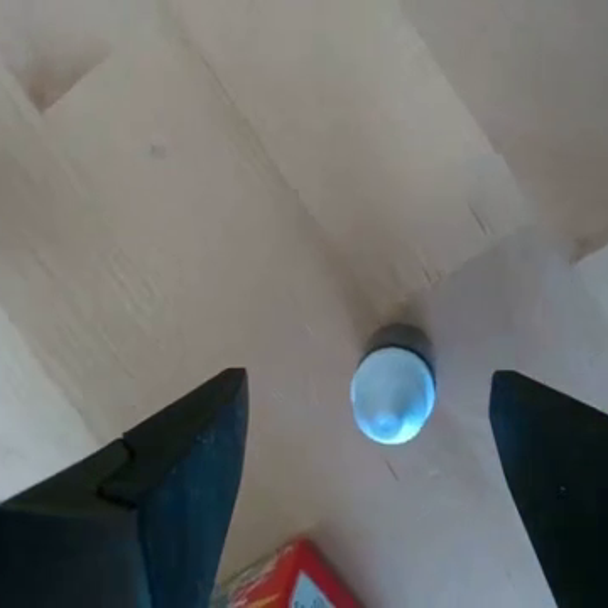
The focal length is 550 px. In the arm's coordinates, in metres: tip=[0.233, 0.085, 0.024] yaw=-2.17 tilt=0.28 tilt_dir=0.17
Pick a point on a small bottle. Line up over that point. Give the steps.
Small bottle: pixel (390, 390)
Spot straight below the gripper: (378, 388)
Gap right in the picture ≈ 0.003 m
Gap up in the picture ≈ -0.001 m
Picture right, in the arm's axes = (cos(yaw), sin(yaw)) = (cos(-2.17), sin(-2.17)) = (-0.564, -0.826)
Picture up, in the arm's axes = (-sin(yaw), cos(yaw)) = (0.826, -0.564)
Move = gap right · picture right + gap up · picture up = 0.003 · (-0.564, -0.826) + (-0.001) · (0.826, -0.564) = (-0.003, -0.002) m
Goal = tip + move = (0.233, 0.085) + (-0.003, -0.002) = (0.230, 0.083) m
Distance to move = √((-0.003)² + (-0.002)²) = 0.004 m
Lined up to begin with (within 0.02 m)? 0.004 < 0.02, so yes
